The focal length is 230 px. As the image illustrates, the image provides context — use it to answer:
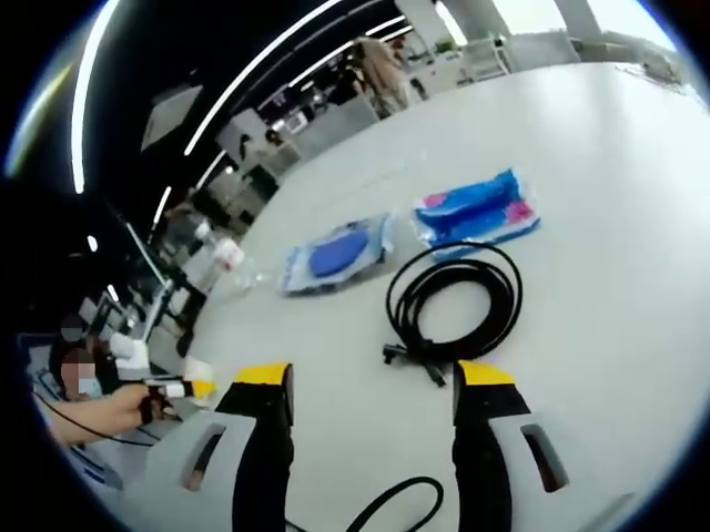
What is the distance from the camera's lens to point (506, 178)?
0.215 meters

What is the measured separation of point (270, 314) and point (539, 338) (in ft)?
1.218

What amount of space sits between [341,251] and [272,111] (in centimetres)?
368.6

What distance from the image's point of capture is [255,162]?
299.0cm

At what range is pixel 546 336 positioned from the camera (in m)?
0.131

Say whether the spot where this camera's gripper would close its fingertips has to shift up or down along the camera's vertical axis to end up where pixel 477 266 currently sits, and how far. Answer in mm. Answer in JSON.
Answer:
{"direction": "up", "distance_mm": 47}

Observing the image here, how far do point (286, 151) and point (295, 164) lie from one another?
0.195 m

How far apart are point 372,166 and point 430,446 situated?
1.809ft

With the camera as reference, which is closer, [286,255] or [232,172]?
[286,255]

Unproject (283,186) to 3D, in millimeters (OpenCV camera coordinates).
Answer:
(-410, -343, 1052)

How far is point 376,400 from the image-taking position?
0.575 ft

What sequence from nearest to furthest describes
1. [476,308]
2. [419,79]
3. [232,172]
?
[476,308], [419,79], [232,172]

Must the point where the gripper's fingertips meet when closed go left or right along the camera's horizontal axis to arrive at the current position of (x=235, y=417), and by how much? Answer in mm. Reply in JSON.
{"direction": "left", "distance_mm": 56}

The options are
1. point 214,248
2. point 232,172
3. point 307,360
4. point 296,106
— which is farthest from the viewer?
point 232,172

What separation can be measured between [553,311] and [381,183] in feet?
1.256

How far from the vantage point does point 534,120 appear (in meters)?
0.312

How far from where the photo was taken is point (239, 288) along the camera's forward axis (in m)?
0.522

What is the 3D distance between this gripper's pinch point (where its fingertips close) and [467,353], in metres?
0.067

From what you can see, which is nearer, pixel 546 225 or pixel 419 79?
pixel 546 225

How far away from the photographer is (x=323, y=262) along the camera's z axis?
34.9 cm

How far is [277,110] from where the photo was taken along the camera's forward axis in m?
2.890

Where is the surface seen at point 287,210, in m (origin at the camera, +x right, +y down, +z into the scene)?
(-0.255, -0.151, 0.709)

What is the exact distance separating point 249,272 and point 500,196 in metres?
0.470

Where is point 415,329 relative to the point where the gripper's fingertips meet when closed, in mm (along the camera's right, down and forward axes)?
(29, 6, 63)

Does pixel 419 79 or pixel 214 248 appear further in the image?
pixel 419 79

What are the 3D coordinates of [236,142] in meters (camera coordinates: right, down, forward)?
(-2.300, -2.019, 3.297)

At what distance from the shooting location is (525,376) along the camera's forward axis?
0.123 m
